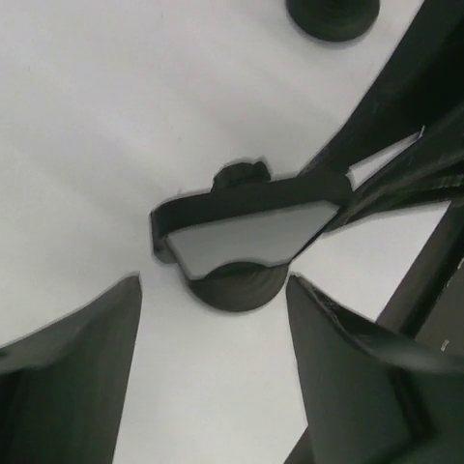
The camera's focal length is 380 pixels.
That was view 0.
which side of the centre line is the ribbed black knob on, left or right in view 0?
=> Right.
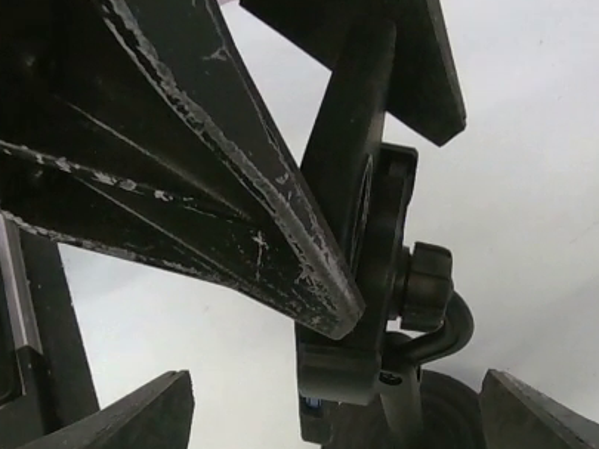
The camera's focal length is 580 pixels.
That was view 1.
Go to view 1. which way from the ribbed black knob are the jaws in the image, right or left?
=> Left.
